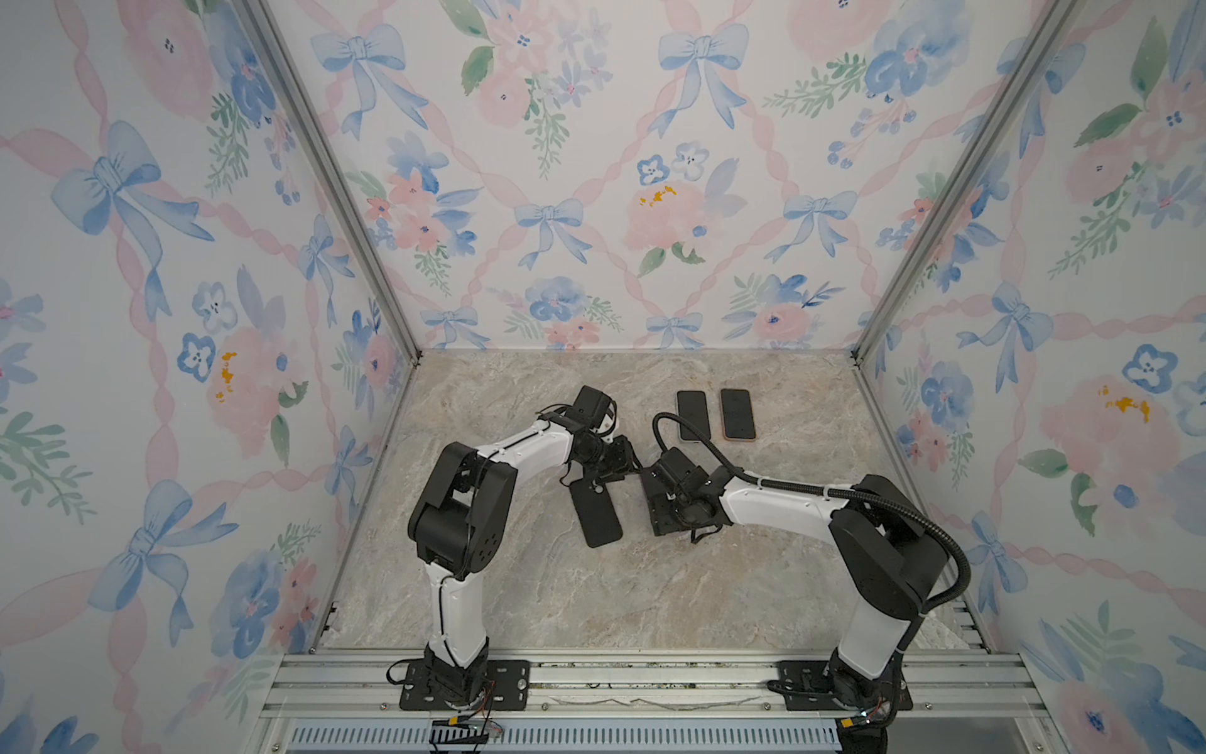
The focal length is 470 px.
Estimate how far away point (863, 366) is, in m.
1.28
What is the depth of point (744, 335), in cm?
123.6
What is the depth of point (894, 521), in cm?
53.1
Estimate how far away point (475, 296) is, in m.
1.14
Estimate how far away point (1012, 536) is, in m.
0.83
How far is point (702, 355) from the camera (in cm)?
123.4
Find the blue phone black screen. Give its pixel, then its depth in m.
(693, 413), 1.103 m
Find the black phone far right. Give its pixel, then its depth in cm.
(738, 423), 108.6 cm
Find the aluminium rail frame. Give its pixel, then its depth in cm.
(970, 686), 77.1 cm
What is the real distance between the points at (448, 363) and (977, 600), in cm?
125.7
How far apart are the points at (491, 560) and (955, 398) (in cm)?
94.2
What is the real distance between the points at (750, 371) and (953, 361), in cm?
41.8
